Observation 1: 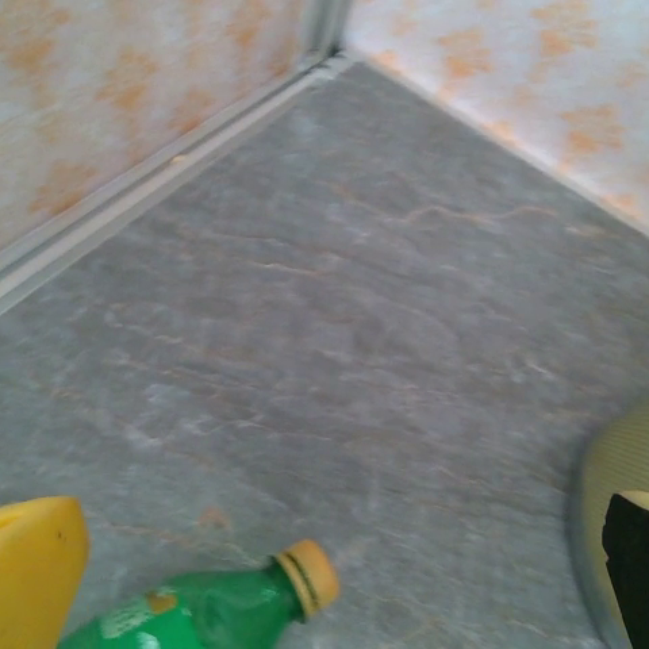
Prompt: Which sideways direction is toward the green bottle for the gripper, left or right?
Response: Left

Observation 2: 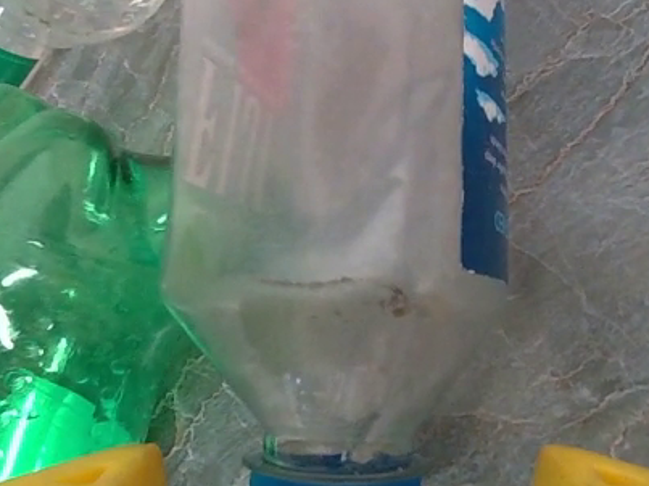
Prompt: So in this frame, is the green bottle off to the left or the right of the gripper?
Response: Left

